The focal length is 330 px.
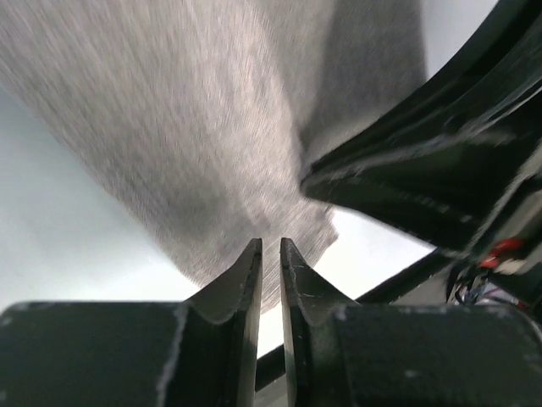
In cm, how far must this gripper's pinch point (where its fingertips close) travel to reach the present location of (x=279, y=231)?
4.2

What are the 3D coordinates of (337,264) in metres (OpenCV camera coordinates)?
(0.049, 0.047, 0.248)

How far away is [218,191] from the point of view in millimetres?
152

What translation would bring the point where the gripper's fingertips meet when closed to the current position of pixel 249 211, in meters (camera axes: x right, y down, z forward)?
(-0.010, -0.013, 0.021)

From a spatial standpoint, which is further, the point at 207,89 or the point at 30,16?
the point at 207,89

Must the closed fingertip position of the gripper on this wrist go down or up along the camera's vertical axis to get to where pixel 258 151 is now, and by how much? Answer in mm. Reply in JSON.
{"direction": "up", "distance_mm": 41}

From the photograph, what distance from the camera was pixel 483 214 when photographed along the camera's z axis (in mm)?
127

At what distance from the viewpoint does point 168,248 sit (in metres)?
0.153

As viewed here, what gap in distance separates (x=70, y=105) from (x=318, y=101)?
106 mm

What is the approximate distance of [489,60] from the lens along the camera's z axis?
0.367ft

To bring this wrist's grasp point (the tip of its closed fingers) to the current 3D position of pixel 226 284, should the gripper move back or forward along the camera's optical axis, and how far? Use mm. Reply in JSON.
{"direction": "back", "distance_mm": 57}

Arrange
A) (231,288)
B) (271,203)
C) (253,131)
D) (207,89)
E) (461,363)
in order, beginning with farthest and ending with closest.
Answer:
1. (271,203)
2. (253,131)
3. (207,89)
4. (231,288)
5. (461,363)

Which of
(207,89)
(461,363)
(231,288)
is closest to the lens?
(461,363)

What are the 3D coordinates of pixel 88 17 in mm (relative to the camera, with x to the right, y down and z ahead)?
(-54, -54, 96)

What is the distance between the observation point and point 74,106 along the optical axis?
10.5cm

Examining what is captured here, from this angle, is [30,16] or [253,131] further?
[253,131]

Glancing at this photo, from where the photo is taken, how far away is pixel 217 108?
0.434 ft

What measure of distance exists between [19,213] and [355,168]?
12.8 cm

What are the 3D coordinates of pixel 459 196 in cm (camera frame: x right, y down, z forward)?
(7.6, -0.2, 13.2)

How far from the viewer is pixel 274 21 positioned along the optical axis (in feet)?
0.430

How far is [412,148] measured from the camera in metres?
0.123

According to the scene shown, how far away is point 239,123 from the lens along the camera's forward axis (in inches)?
5.57

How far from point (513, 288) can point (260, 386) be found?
1.129 ft

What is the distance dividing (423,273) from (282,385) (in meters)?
0.186

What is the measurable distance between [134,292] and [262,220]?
7.2 centimetres

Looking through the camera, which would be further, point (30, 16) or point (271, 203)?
point (271, 203)

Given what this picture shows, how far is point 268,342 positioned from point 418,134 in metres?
0.187
